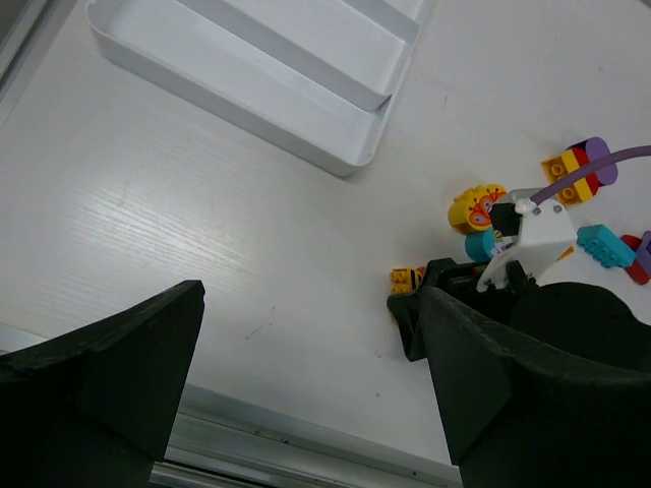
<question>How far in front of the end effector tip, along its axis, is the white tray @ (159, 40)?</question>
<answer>29.7 centimetres.</answer>
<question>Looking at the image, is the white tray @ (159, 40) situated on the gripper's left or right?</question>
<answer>Left.</answer>
